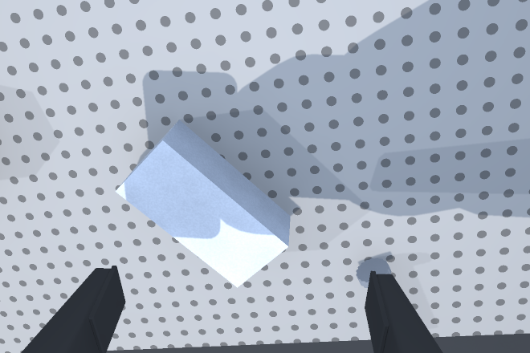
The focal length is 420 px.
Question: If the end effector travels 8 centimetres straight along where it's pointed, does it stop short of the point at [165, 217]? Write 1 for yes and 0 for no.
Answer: 0

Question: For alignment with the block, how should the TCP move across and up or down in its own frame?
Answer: left: 1.6 centimetres, up: 0.4 centimetres

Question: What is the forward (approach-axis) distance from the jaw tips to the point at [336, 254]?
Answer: 4.8 centimetres

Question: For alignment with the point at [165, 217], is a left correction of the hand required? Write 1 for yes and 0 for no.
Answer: 1

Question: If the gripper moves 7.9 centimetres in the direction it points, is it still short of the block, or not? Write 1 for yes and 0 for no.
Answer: 0

